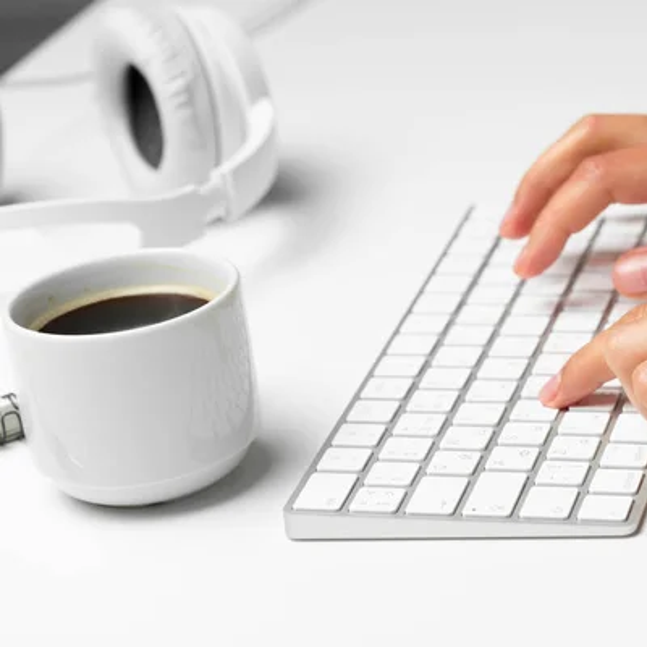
the keycap at column 495, row 494 physical width (centimetres) ... 1.6
the keyboard key at column 325, row 492 width (real) (centimetres) ... 1.4
the black coffee at column 122, row 314 camera distance (centimetres) ... 80.6
